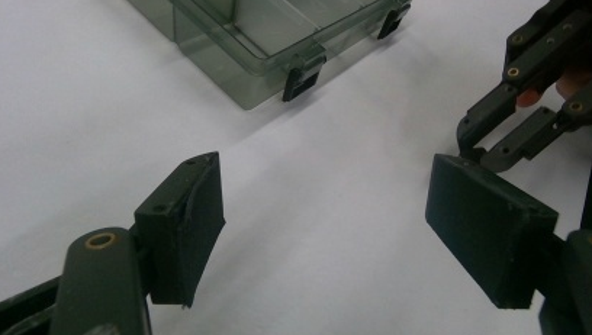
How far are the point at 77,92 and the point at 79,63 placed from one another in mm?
20

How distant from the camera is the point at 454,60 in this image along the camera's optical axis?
284mm

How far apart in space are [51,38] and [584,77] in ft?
1.019

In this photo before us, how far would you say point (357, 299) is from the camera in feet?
0.493

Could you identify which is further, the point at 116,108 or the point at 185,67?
the point at 185,67

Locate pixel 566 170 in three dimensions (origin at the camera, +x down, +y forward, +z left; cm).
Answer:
(0.2, 25.6, -22.0)

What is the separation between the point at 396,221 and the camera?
179 mm

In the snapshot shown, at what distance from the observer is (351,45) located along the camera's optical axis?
247mm

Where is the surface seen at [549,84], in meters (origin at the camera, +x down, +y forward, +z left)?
(-0.050, 0.190, -0.153)

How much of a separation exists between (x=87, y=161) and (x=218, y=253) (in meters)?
0.074

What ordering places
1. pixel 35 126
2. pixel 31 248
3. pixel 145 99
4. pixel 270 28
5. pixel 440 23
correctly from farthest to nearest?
pixel 440 23 > pixel 270 28 > pixel 145 99 > pixel 35 126 > pixel 31 248

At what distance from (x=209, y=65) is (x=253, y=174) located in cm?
6.9

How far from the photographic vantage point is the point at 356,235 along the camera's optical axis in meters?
0.167

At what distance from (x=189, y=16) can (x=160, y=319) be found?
14.3 cm

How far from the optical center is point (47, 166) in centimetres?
13.8

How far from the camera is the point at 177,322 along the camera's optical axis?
0.405 feet

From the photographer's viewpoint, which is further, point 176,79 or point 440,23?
point 440,23

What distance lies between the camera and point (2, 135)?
138mm

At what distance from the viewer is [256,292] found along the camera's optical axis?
5.43 inches

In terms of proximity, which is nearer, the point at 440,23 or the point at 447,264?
the point at 447,264

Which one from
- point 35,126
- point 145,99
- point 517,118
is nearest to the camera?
point 35,126

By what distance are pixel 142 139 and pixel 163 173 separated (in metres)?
0.022

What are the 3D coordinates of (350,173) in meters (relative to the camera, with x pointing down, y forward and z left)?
(0.003, 0.186, -0.032)
